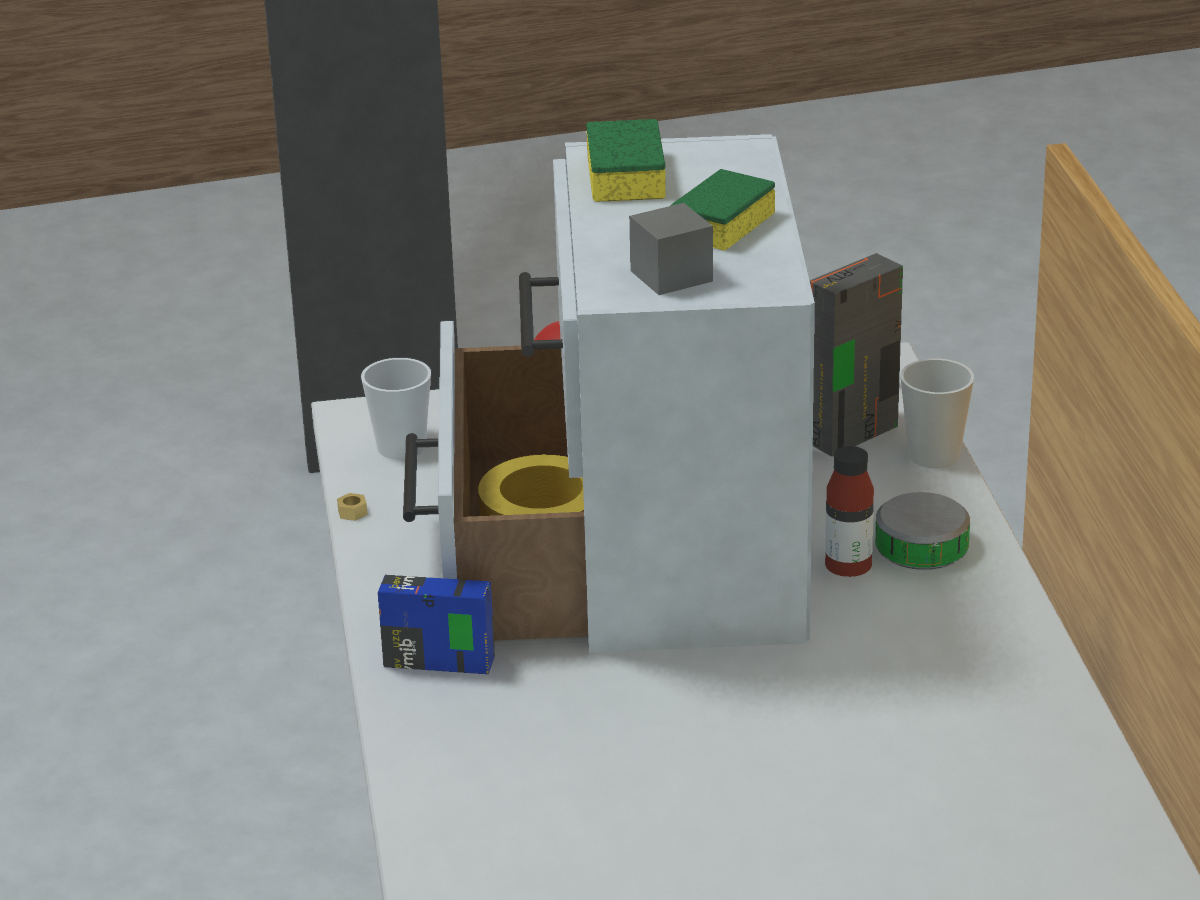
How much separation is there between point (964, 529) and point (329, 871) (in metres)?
1.302

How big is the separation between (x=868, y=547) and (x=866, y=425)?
0.232 metres

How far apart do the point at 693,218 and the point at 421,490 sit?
0.503 meters

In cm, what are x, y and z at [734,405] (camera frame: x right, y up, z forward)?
(11.1, 3.7, 229.9)

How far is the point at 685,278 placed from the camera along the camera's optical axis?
2.282 meters

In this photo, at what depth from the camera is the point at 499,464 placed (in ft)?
8.470

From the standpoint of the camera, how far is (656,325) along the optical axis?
7.410 feet

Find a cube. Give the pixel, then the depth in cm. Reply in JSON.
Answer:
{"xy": [671, 248], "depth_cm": 226.2}

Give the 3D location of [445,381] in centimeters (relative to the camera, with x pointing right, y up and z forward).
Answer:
(-13.9, 6.2, 251.5)

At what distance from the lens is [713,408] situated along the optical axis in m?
2.300

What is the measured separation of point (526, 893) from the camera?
2.141 metres

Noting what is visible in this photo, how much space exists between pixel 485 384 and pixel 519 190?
2.653m

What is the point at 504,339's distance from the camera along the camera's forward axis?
4748 mm

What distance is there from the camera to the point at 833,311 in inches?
102.88

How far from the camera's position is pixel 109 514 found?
4.290 meters

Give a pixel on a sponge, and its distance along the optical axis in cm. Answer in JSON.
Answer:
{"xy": [626, 160], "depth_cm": 242.5}

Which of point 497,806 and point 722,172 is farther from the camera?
point 722,172

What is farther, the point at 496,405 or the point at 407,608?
the point at 496,405

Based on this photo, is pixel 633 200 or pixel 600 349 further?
pixel 633 200
